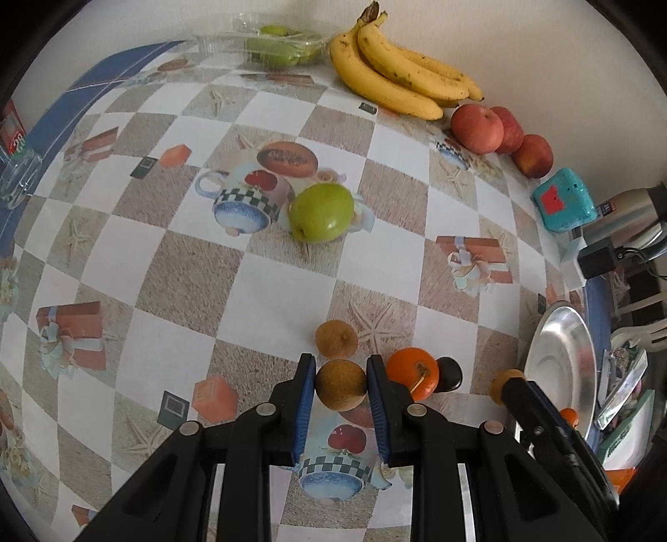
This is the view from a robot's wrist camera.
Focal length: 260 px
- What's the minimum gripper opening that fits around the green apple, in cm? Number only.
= 4.5
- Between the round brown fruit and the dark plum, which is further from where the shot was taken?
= dark plum
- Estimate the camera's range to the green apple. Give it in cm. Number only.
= 15.2
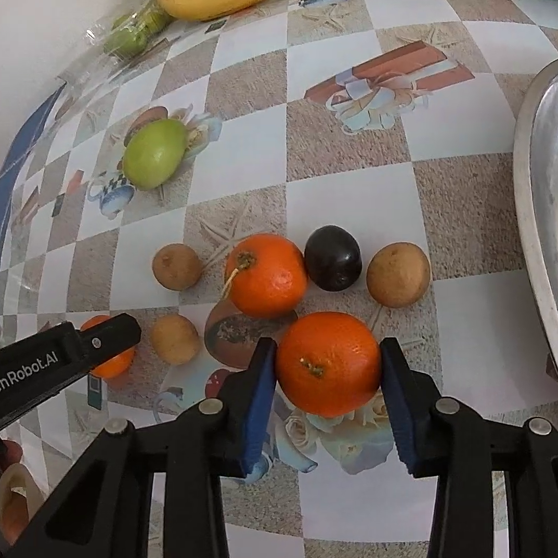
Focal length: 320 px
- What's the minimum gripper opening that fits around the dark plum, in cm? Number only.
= 2.3
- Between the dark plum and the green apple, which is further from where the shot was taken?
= green apple
